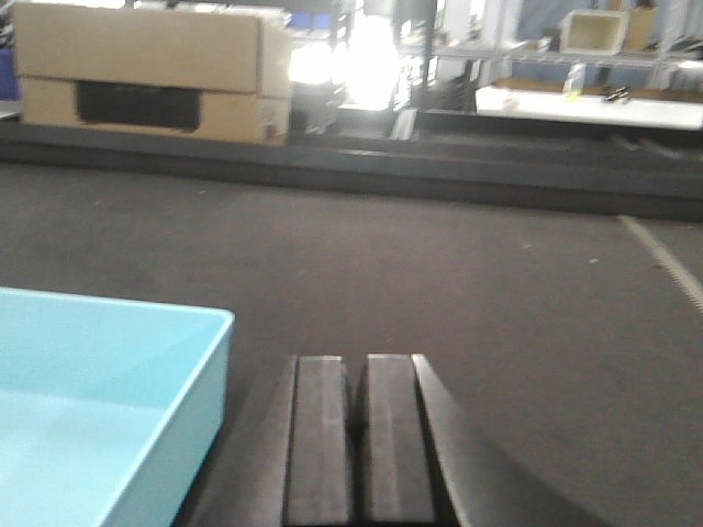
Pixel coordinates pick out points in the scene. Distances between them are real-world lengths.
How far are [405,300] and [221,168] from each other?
0.51 meters

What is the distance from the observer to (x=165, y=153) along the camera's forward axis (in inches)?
39.61

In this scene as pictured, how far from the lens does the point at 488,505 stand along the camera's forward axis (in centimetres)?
6.9

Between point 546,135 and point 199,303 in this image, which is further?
point 546,135

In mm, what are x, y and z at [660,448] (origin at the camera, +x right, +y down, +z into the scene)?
(250, 165, 444)

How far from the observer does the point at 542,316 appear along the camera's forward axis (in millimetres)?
631

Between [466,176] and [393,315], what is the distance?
39.9 cm

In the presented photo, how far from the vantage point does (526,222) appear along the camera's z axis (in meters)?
0.89

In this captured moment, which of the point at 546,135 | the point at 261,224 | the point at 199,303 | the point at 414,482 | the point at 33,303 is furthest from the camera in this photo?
the point at 546,135

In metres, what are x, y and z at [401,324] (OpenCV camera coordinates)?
(0.056, 0.089, 0.606)

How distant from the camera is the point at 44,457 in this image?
0.40 m

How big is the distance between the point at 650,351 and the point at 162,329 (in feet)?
1.59

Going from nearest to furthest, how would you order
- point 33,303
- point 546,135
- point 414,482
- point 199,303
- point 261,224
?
1. point 414,482
2. point 33,303
3. point 199,303
4. point 261,224
5. point 546,135

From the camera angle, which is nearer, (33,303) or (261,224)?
(33,303)

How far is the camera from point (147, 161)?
3.364 ft

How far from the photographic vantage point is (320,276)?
0.70 metres

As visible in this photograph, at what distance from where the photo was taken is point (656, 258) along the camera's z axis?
2.591ft

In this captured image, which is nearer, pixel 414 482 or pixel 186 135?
pixel 414 482

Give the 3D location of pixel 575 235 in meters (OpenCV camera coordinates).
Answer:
(0.346, -0.015, 0.849)

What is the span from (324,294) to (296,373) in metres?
0.56

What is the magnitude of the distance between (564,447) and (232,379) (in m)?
0.29

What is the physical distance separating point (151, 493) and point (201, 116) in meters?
0.81

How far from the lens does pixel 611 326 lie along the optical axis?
2.019 ft
